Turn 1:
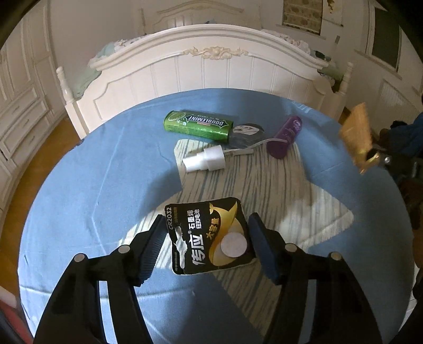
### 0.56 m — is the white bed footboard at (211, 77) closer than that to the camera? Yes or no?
no

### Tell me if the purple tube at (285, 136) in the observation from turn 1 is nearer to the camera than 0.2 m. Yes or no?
yes

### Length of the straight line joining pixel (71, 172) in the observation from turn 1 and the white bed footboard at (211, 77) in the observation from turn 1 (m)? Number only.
0.808

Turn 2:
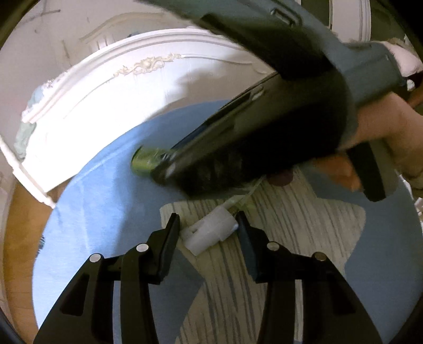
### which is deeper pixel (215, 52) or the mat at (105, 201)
pixel (215, 52)

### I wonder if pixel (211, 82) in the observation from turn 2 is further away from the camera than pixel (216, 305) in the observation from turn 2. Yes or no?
yes

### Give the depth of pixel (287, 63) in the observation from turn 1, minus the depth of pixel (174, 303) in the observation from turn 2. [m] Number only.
0.566

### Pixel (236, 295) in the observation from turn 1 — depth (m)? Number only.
0.088

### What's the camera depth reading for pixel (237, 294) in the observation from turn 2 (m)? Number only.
0.088

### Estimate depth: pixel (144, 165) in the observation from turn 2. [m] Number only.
0.131

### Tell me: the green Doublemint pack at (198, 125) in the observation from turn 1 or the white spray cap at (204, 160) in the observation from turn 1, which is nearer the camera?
white spray cap

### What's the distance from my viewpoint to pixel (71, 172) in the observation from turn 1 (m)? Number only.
0.147

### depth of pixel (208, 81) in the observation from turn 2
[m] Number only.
0.782

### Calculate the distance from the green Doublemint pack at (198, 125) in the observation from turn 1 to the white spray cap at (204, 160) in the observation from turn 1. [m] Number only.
0.053

